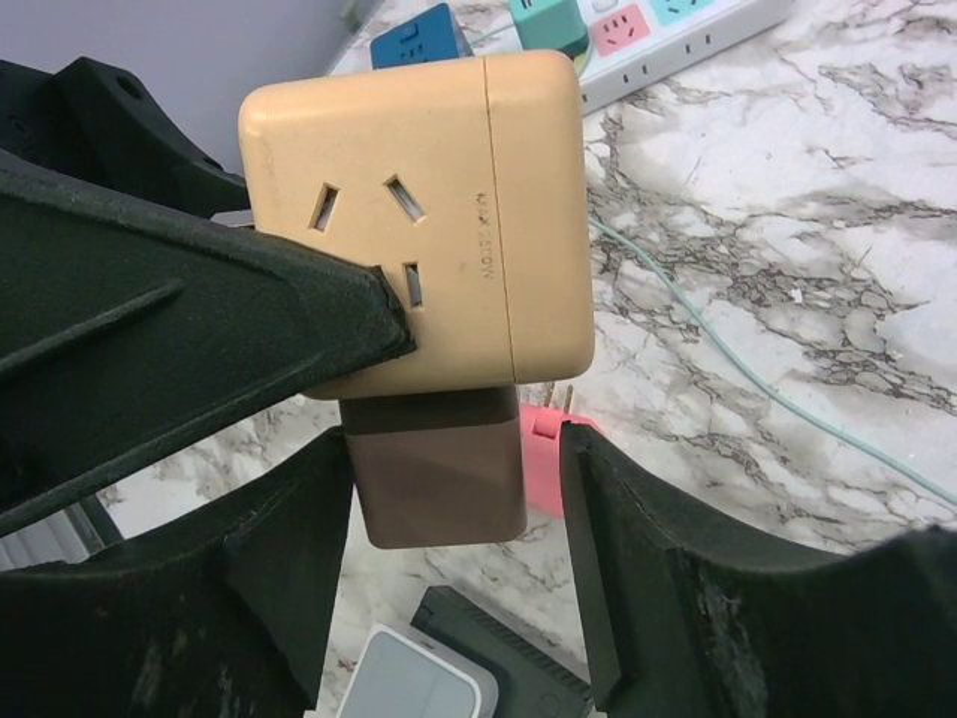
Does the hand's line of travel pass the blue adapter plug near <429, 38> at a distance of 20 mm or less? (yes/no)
No
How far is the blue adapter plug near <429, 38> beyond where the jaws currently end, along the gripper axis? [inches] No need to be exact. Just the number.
12
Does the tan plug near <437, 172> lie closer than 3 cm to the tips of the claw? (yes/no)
No
